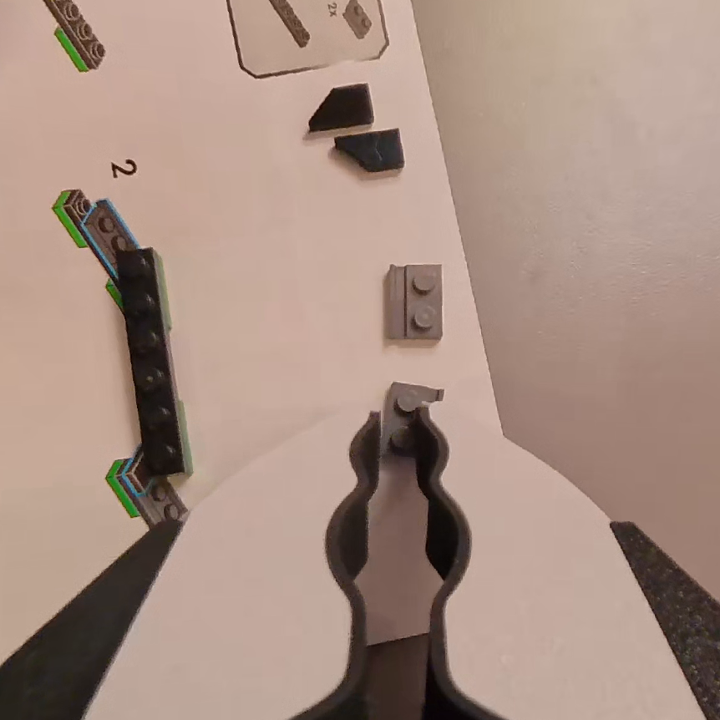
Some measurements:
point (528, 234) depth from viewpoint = 16 centimeters
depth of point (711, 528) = 14 centimeters
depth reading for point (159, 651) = 7 centimeters
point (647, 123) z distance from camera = 16 centimeters
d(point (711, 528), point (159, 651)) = 12 centimeters
